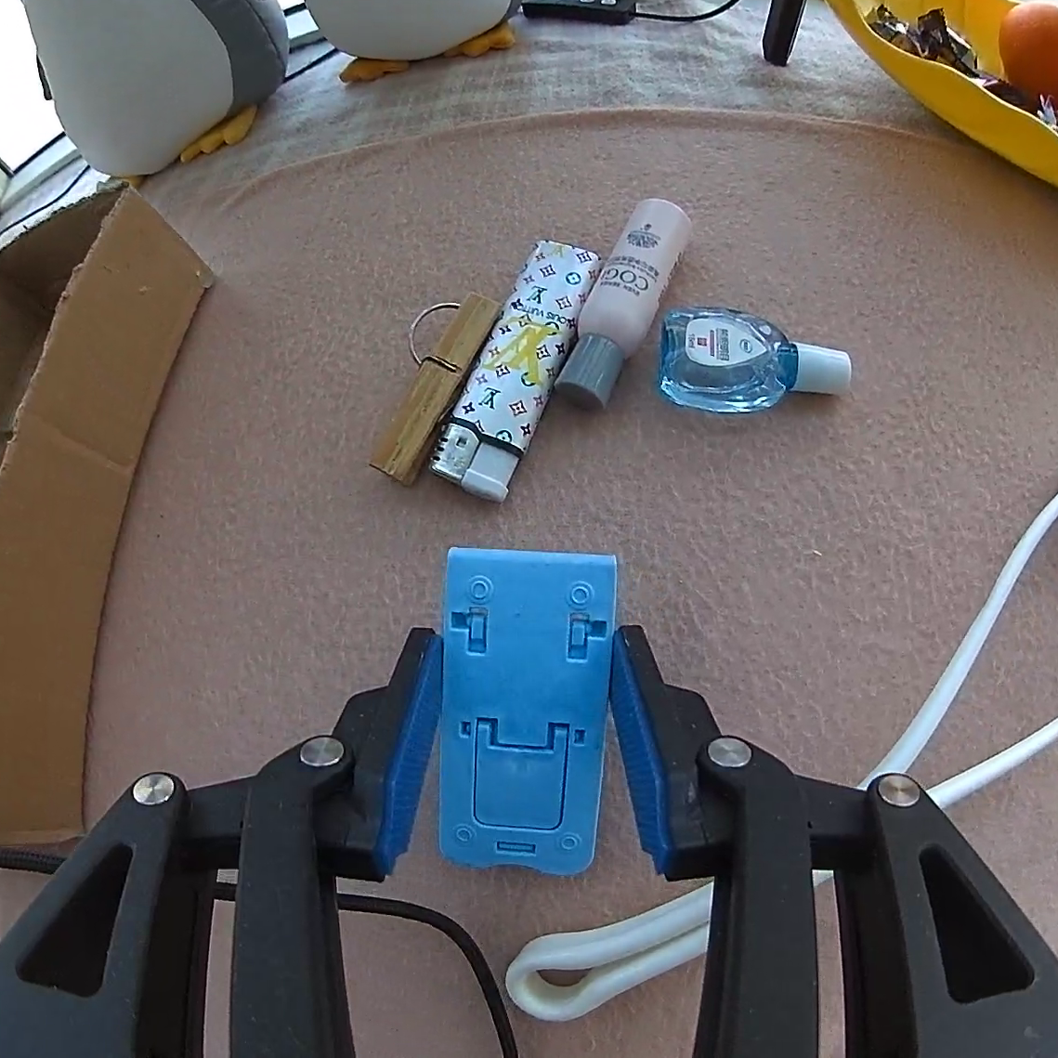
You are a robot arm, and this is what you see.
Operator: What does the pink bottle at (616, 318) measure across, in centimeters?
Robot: roughly 1.9 cm
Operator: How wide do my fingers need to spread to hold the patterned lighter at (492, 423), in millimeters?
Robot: Looks like 22 mm.
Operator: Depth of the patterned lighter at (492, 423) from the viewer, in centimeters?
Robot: Depth: 15.3 cm.
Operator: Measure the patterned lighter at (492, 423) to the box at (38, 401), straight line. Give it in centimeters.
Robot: approx 15.0 cm
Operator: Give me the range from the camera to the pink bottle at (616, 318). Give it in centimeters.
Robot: Its depth is about 15.1 cm.
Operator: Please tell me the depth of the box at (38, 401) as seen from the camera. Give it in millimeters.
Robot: It's 134 mm away.
